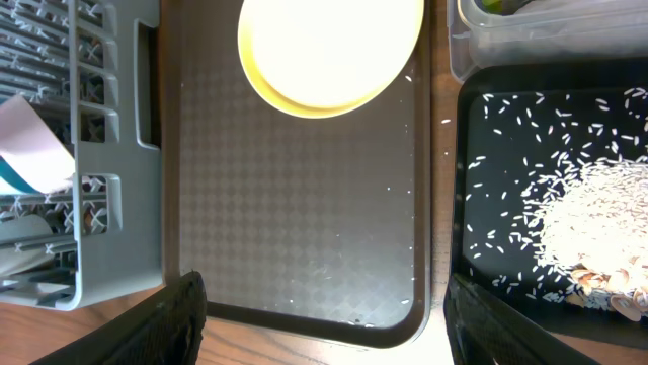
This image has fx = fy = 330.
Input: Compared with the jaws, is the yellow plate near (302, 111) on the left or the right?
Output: Confirmed: left.
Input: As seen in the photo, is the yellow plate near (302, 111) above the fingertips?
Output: Yes.
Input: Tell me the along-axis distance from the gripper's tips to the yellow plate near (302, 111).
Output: About 25.2 centimeters.
